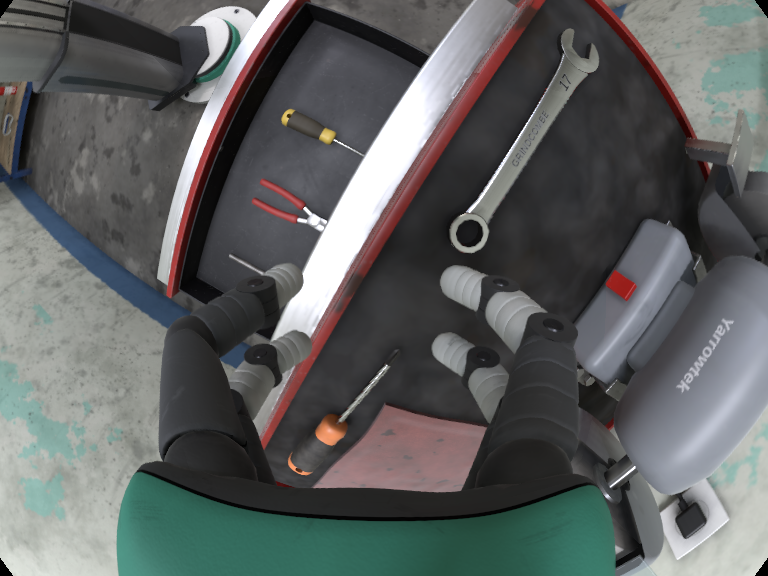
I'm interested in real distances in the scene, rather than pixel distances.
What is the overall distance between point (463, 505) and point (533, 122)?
204 mm

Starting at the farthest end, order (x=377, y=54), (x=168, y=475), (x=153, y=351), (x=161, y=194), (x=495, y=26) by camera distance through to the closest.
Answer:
1. (x=161, y=194)
2. (x=153, y=351)
3. (x=377, y=54)
4. (x=495, y=26)
5. (x=168, y=475)

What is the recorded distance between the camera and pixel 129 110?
2.669 feet

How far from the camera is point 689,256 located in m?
0.139

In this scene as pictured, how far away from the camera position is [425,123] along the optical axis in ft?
0.604

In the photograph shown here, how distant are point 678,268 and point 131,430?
4.488 ft

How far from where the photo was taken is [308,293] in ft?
0.788

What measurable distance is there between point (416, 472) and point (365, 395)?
6.83 inches

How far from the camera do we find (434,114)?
0.181m

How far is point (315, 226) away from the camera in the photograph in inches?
19.99

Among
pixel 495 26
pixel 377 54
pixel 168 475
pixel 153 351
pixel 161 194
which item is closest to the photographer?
pixel 168 475

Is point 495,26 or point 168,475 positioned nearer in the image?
point 168,475

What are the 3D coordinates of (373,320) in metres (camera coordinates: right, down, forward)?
(-0.008, 0.025, 0.216)

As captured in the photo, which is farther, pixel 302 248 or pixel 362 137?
pixel 302 248

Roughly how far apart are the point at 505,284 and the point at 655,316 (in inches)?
7.53

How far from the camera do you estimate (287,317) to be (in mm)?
250

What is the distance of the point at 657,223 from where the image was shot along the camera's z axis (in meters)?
0.159

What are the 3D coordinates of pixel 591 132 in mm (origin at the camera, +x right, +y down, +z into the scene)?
(160, -120, 153)

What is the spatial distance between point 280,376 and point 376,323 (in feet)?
0.340

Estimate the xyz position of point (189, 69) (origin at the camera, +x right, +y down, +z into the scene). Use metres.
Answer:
(-0.759, -0.852, 0.679)

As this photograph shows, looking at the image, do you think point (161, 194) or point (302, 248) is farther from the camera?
point (161, 194)

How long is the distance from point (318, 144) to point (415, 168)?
37.0cm

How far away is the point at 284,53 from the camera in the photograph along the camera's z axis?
0.359m
